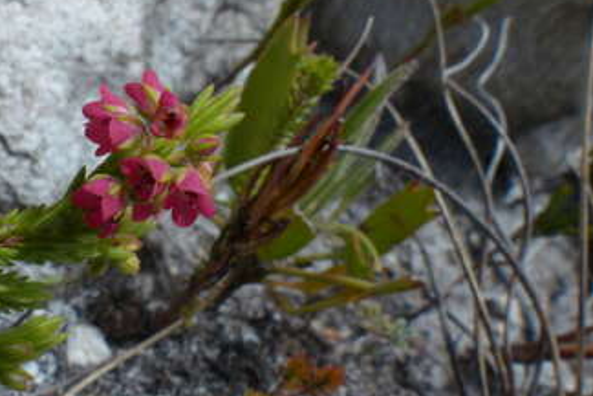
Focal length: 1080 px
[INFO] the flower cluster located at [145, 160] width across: 1.1 centimetres
